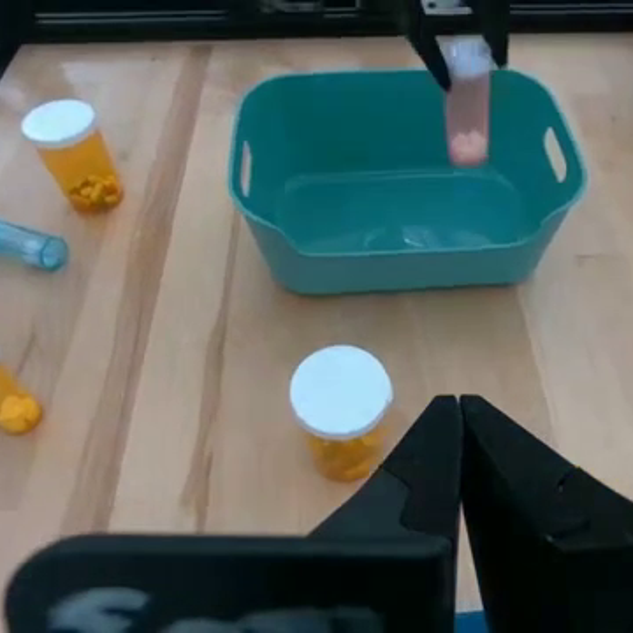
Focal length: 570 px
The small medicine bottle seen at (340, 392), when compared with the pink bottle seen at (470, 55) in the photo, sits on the left.
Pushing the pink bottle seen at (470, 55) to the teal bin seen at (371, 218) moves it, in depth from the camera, farther
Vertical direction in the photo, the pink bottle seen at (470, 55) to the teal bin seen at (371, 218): down.
